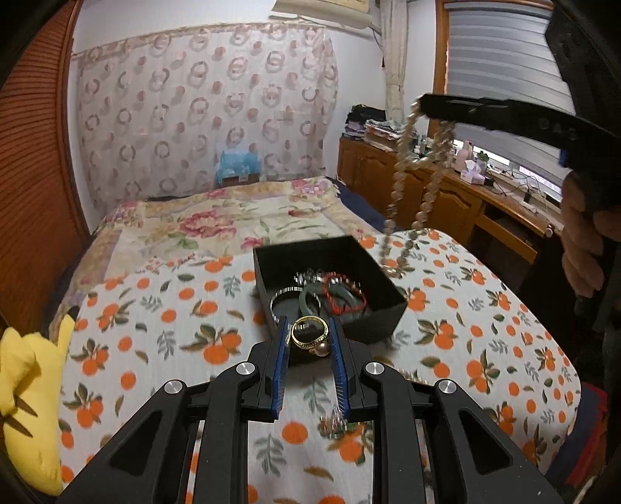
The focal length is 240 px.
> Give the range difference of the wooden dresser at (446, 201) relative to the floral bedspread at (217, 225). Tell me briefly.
It's 9.5 in deeper.
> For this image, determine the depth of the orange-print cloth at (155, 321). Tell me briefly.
Approximately 9.2 in.
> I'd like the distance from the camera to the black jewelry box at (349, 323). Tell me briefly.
The camera is 7.6 in from the black jewelry box at (349, 323).
